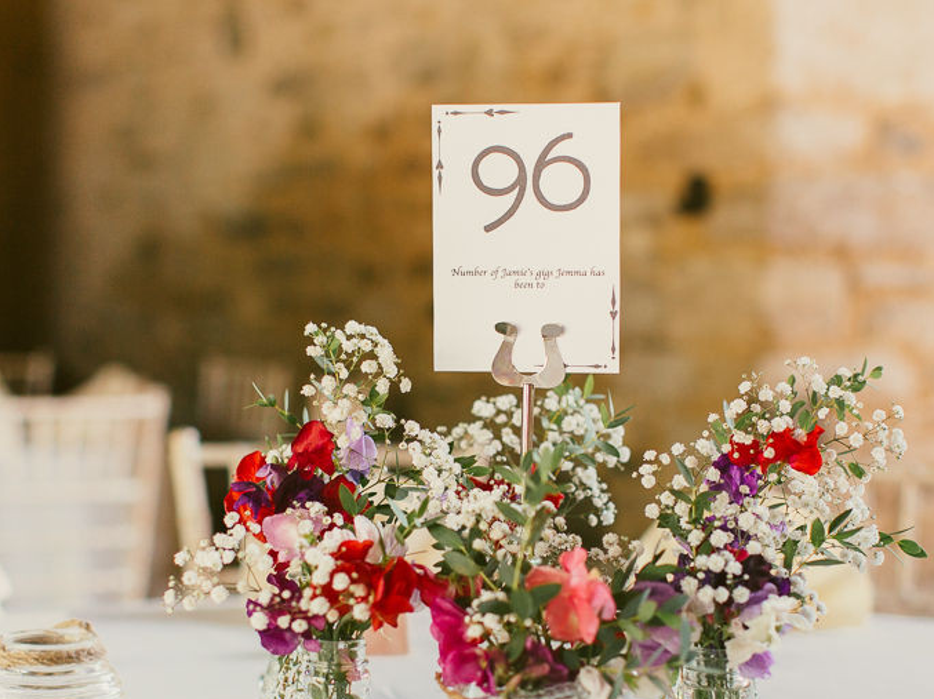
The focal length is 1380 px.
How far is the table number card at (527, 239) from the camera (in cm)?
110.9
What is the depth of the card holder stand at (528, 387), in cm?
110.0
